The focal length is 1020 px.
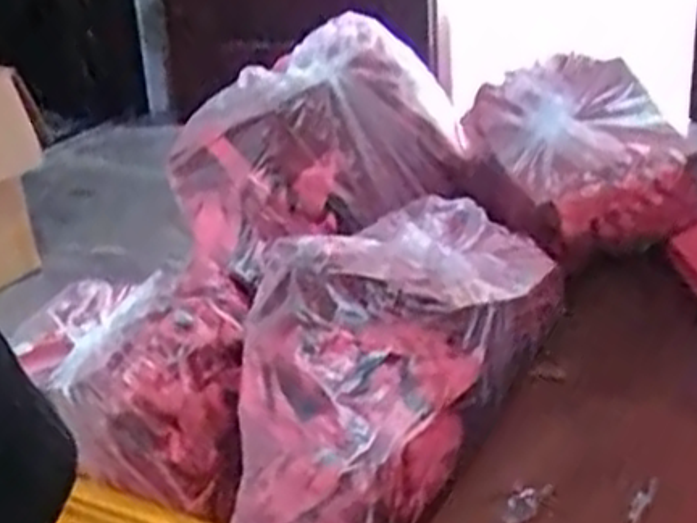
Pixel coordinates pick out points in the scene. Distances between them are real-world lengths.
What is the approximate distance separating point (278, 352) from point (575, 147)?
0.290 metres

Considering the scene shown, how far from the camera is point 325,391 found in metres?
0.614

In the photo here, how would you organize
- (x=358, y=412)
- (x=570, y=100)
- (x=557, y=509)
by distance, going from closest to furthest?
(x=557, y=509) → (x=358, y=412) → (x=570, y=100)

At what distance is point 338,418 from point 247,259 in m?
0.237

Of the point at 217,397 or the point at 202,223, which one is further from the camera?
the point at 202,223

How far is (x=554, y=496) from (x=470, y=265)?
16.3 cm

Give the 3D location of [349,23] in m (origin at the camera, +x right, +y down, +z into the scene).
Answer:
(0.001, -0.201, 0.863)

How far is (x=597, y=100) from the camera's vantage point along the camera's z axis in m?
0.838

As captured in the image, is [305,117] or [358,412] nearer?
[358,412]

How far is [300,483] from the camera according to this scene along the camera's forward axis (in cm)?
62.5

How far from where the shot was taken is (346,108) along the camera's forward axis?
2.689 ft

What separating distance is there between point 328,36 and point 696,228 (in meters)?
0.331

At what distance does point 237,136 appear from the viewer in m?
0.796

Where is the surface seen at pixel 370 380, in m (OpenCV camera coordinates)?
(0.013, 0.069, 0.597)

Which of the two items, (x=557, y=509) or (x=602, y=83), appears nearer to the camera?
(x=557, y=509)

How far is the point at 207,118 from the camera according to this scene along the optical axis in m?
0.817

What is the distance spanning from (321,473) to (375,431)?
4.5 centimetres

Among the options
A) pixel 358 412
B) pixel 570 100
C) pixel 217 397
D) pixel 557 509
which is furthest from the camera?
pixel 570 100

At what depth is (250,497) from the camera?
64.6 centimetres

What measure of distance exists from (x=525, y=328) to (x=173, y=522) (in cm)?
28.6

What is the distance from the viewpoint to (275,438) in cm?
64.1

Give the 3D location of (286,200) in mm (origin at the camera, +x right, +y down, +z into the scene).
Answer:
(-48, -46, 786)

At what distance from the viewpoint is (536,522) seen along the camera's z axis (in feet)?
1.707
